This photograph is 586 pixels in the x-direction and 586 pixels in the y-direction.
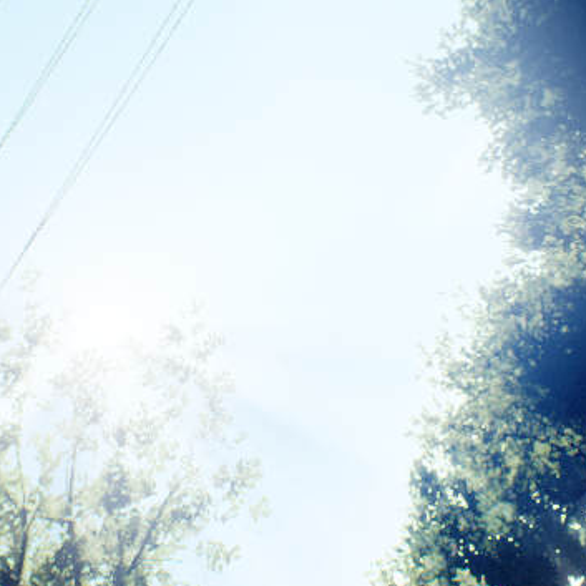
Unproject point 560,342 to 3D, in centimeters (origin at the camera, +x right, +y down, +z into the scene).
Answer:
(2052, 312, 4378)

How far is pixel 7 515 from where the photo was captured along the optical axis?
1871 cm

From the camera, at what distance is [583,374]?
4208cm

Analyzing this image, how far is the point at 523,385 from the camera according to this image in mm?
45207

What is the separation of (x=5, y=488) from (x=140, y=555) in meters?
5.28

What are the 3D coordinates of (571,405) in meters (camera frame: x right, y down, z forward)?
(19.65, 7.27, 41.10)

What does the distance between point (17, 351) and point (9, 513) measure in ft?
17.3

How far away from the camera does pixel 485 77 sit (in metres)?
37.4

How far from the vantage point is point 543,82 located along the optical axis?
118ft

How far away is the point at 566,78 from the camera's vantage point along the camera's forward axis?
37471 mm

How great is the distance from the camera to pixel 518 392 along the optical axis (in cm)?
4269

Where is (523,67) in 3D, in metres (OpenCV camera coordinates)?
(18.54, -18.56, 41.25)

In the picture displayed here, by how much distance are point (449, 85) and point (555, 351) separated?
903 inches

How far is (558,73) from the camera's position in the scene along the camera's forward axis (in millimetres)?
38034

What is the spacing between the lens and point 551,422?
43.8 metres

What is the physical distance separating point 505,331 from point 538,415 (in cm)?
772
